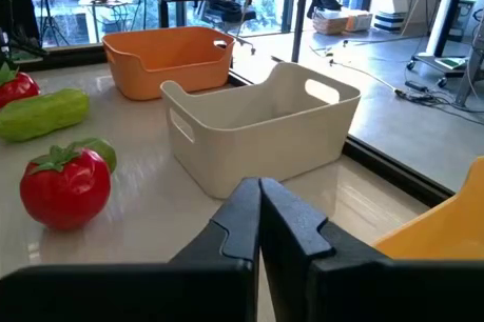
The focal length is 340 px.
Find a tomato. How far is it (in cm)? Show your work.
Position in the image: (65, 187)
Endpoints: (44, 155), (89, 219)
Apparent size = √((89 - 44)² + (219 - 155)²) = 78 px
True size ≈ 6.3 cm
Depth = focal length × true size / apparent size = 340 × 6.3 / 78 = 27.5 cm
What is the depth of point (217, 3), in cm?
361.5
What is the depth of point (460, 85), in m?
3.13
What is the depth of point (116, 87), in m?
0.58
